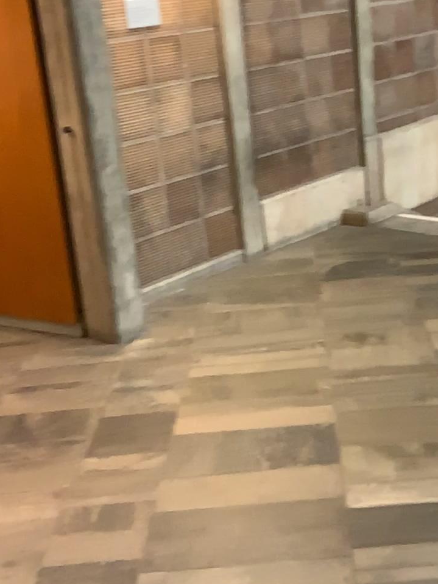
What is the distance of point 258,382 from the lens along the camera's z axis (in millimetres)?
3928

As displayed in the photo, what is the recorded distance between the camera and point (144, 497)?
126 inches

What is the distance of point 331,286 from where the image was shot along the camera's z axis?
16.0 feet

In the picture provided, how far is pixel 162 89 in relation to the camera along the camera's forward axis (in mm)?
4919

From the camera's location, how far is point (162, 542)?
9.61 feet

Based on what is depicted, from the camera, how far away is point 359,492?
10.1 ft

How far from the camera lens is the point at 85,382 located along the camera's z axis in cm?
414

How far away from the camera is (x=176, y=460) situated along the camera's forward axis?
340 centimetres
